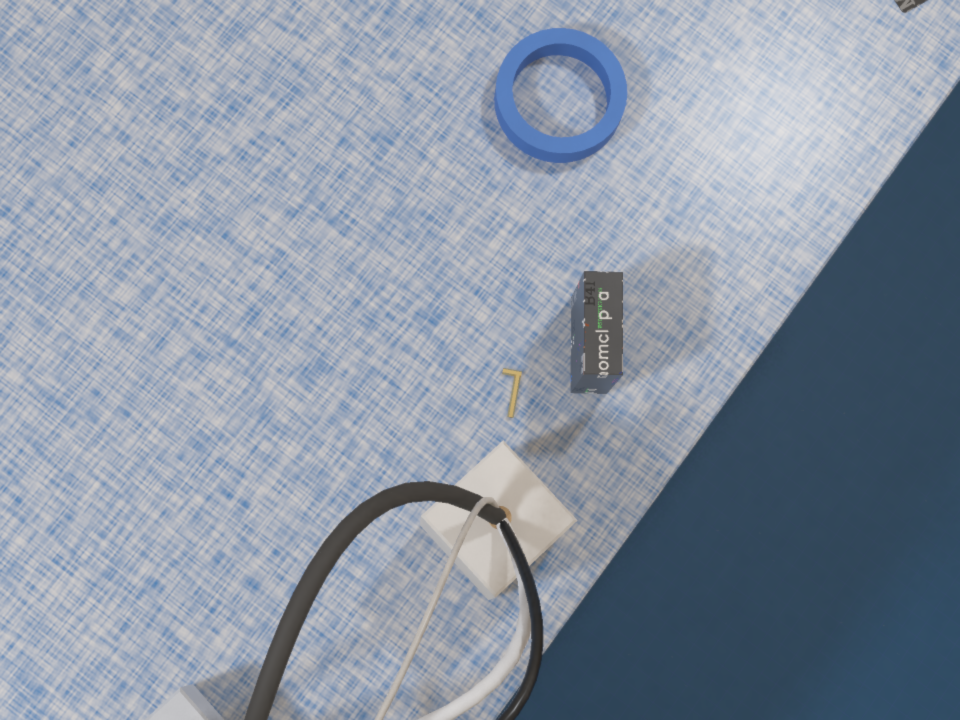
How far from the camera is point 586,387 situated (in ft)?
3.54

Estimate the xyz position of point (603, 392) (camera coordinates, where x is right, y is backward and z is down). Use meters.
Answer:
(0.093, -1.102, 0.024)

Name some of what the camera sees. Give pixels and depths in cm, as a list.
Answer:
- box (597, 332): 103.0 cm
- hex key (514, 389): 110.2 cm

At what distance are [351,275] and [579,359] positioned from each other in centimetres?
19.2

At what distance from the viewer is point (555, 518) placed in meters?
1.00

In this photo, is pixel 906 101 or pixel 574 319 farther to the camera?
pixel 906 101

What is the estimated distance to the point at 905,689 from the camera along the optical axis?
170.2 centimetres

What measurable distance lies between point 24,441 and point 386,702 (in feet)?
1.30

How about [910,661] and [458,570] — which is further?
[910,661]

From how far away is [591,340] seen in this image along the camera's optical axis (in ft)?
3.38

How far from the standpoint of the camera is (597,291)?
3.397 feet

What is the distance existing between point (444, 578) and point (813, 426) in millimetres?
971

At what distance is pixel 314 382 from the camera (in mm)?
1100

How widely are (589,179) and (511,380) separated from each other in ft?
0.56

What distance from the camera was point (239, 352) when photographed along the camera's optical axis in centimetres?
110.2

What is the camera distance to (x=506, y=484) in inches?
39.37

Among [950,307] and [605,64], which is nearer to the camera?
[605,64]

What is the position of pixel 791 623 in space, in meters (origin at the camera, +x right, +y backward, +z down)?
(0.363, -1.710, 0.307)
